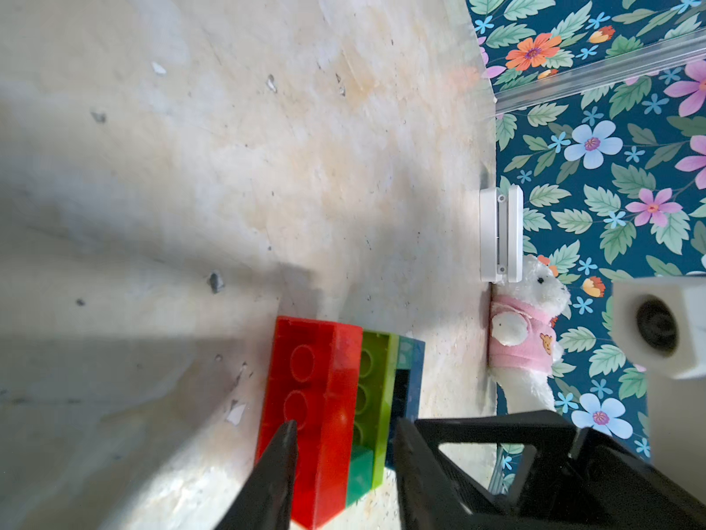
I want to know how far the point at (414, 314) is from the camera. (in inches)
9.8 inches

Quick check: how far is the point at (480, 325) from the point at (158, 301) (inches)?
19.1 inches

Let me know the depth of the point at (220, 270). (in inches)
4.1 inches

